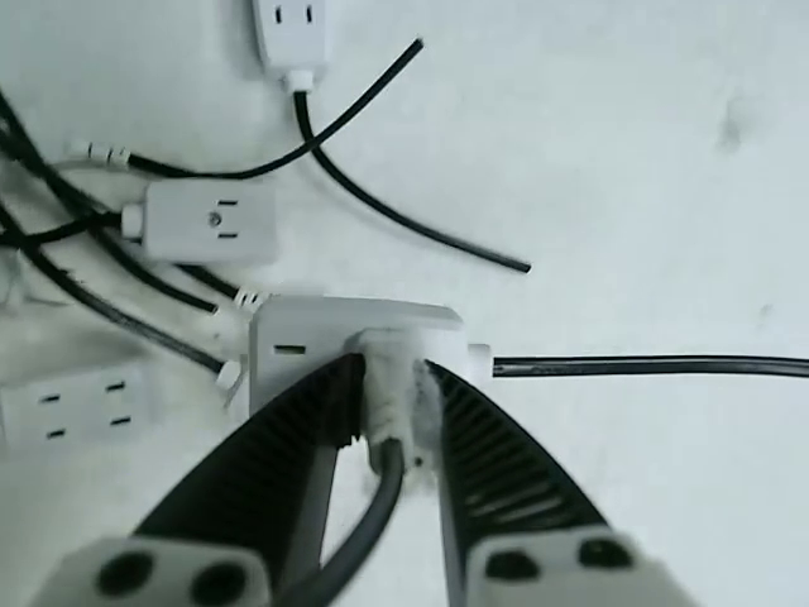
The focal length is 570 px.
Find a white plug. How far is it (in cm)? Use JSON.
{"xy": [293, 37], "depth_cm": 21.9}
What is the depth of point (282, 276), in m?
0.23
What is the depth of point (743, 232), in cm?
27.4
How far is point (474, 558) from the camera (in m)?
0.08
